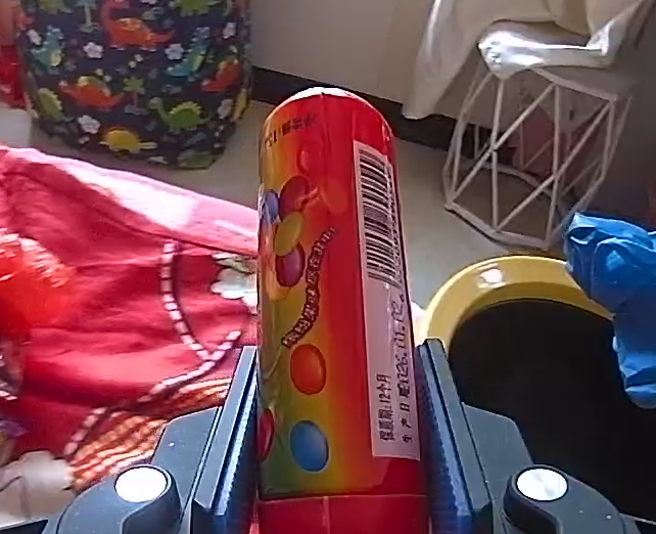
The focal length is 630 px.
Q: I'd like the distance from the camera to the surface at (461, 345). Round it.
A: The surface at (461, 345) sits about 0.35m away.
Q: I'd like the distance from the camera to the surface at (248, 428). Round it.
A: The surface at (248, 428) sits about 0.09m away.
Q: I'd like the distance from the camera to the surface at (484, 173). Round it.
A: The surface at (484, 173) sits about 1.49m away.
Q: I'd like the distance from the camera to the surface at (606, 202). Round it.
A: The surface at (606, 202) sits about 1.48m away.
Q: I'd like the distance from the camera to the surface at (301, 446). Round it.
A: The surface at (301, 446) sits about 0.09m away.
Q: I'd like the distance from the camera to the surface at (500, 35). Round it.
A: The surface at (500, 35) sits about 1.17m away.
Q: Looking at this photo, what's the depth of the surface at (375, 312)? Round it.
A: About 0.10m.
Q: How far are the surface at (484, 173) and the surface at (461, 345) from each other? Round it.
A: Somewhere around 1.21m.
